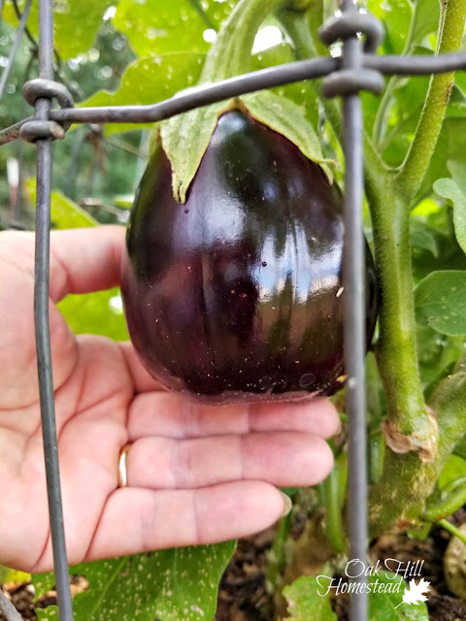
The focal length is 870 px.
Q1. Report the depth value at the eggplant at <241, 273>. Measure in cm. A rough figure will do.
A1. 33 centimeters

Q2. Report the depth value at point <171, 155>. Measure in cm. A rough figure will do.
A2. 34 centimeters

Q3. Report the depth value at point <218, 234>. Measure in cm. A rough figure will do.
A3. 33 centimeters

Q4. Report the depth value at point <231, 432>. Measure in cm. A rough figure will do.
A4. 42 centimeters

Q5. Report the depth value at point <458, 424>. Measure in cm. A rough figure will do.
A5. 36 centimeters

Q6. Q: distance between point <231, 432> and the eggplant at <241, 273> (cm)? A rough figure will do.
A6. 12 centimeters

